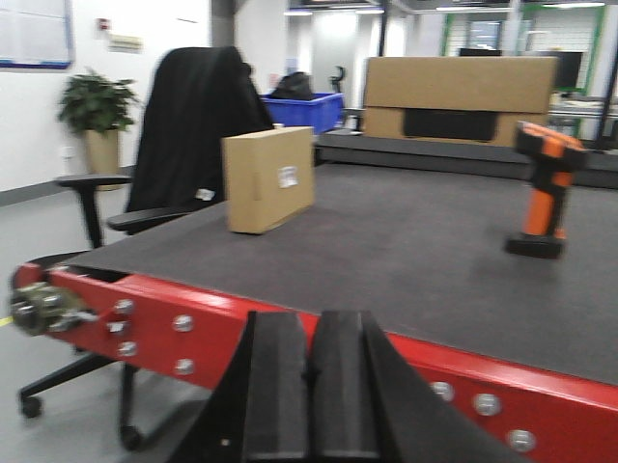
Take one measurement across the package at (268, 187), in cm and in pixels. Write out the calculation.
Actual size ~ 16.1 cm
Opposite edges: (268, 130), (268, 230)
Apparent size = 230 - 130 = 100 px
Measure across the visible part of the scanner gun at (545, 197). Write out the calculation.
Actual size ~ 17.7 cm
Opposite edges: (538, 258), (553, 130)
Apparent size = sqrt((553 - 538)**2 + (258 - 130)**2) = 129 px
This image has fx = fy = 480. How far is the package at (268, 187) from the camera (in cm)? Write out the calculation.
Distance = focal length * actual size / apparent size = 480 * 16.1 / 100 = 77.3 cm
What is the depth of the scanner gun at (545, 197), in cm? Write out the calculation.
Distance = focal length * actual size / apparent size = 480 * 17.7 / 129 = 65.9 cm
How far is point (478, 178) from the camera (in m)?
1.16
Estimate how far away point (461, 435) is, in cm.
7.3
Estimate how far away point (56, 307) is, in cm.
54.3
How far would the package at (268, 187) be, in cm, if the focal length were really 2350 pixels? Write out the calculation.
Distance = focal length * actual size / apparent size = 2350 * 16.1 / 100 = 378.4 cm
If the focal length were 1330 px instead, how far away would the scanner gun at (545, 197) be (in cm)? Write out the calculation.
Distance = focal length * actual size / apparent size = 1330 * 17.7 / 129 = 182.5 cm
